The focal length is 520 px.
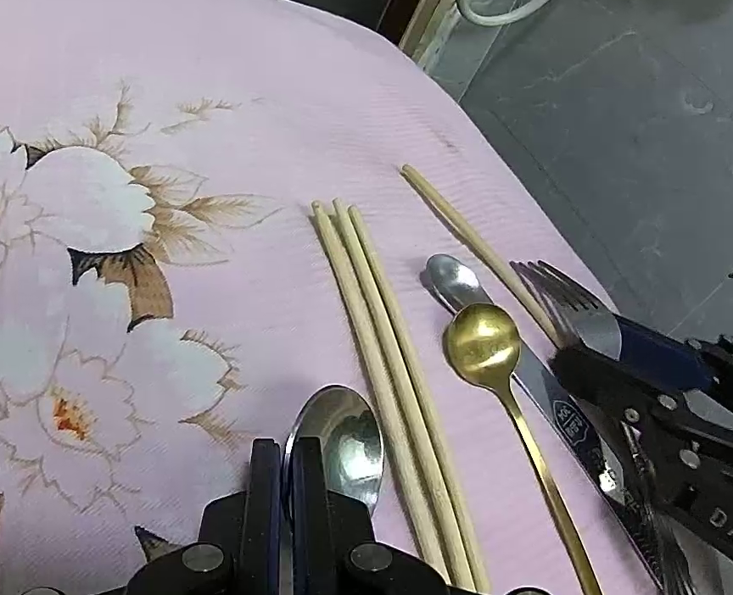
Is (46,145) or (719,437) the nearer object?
(719,437)

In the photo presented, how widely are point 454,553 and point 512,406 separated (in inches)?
2.32

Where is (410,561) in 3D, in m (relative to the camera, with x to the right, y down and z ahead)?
(0.009, 0.043, 0.078)

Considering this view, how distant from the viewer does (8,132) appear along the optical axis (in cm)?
15.4

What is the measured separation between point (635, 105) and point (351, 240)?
27.09 inches

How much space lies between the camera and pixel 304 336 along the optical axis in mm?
160

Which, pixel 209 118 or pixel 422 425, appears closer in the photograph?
pixel 422 425

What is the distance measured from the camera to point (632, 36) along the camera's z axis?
2.131ft

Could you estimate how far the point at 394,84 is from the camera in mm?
319

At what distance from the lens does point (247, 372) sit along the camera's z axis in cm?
14.3

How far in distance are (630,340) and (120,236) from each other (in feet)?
0.649

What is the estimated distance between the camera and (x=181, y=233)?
16.4 centimetres

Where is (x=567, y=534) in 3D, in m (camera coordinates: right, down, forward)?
(0.069, 0.076, 0.150)

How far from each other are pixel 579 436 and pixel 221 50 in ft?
0.840

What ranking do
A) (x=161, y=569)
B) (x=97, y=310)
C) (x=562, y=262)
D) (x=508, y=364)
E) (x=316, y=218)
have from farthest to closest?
(x=562, y=262) > (x=316, y=218) > (x=508, y=364) > (x=97, y=310) > (x=161, y=569)

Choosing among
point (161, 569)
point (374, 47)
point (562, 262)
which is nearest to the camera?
point (161, 569)

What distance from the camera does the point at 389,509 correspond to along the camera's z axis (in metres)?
0.135

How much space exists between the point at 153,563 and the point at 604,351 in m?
0.180

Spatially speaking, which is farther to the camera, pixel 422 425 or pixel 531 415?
pixel 531 415

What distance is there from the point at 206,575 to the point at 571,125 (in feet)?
2.817

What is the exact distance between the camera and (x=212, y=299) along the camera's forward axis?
0.154 meters

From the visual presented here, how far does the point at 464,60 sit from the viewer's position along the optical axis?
0.909 meters

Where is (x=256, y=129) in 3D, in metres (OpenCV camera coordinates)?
(-0.047, -0.076, 0.220)
